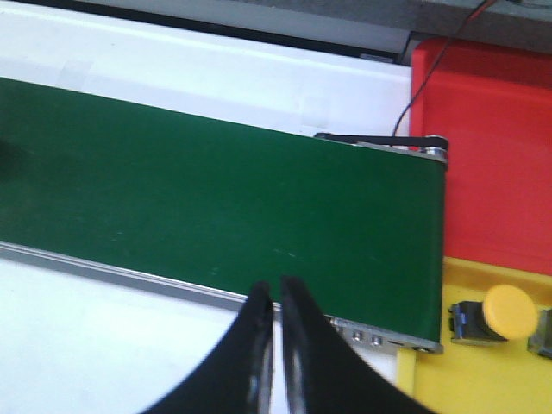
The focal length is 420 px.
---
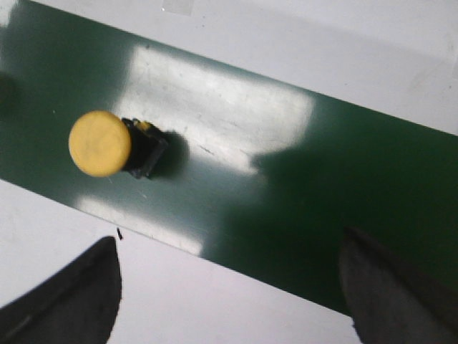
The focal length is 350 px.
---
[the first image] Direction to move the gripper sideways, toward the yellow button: right.
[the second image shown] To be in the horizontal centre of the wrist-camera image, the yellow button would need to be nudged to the right.
